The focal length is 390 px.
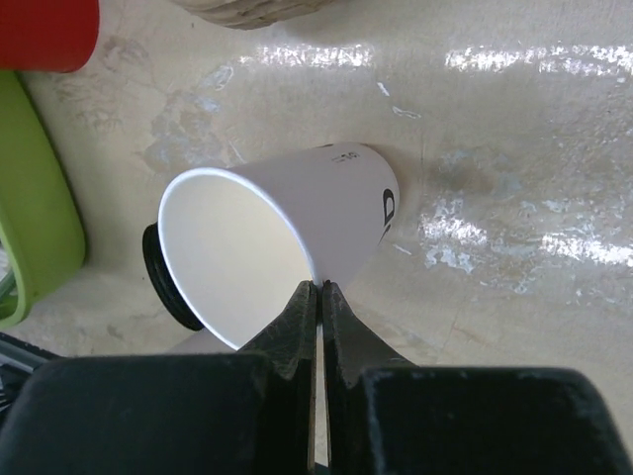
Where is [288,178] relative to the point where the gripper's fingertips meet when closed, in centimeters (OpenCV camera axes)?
(-1.3, -4.3, 0.3)

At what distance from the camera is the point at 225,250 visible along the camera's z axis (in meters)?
0.195

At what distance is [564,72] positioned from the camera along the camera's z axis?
18.9cm

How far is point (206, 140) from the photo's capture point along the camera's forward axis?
287 millimetres

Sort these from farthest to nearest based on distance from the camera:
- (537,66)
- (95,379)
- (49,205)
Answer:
(49,205) > (537,66) > (95,379)

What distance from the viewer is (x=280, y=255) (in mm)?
208

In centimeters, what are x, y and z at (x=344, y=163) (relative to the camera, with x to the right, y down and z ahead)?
(1.0, -4.0, 19.4)

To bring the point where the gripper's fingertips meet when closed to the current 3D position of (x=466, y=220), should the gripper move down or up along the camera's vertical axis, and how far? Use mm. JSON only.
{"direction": "up", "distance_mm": 32}

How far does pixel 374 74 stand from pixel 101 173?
0.259 meters

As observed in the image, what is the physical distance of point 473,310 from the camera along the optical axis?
248 millimetres

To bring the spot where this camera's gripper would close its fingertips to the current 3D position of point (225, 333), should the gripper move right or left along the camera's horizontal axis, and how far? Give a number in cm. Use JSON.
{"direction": "left", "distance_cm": 4.6}

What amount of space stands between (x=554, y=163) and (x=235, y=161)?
20.3 centimetres

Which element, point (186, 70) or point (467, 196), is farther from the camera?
point (186, 70)

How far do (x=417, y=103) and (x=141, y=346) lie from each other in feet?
1.185

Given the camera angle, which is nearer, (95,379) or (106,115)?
(95,379)

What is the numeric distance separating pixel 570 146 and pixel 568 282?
0.076 m

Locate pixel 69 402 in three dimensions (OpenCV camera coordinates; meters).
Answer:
(-0.021, 0.013, 0.031)

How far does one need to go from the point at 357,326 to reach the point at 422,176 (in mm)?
157

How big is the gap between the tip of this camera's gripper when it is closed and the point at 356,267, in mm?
32

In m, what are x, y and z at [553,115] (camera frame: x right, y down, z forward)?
(0.117, -0.065, 0.196)

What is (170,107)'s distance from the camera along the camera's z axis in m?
0.290

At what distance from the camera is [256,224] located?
20.2cm

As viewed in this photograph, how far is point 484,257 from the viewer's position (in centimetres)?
23.5

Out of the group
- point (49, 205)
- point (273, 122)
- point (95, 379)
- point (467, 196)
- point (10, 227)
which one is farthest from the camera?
point (49, 205)

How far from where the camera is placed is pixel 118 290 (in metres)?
0.391

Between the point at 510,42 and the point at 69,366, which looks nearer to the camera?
the point at 69,366

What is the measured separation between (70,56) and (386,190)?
0.266 m
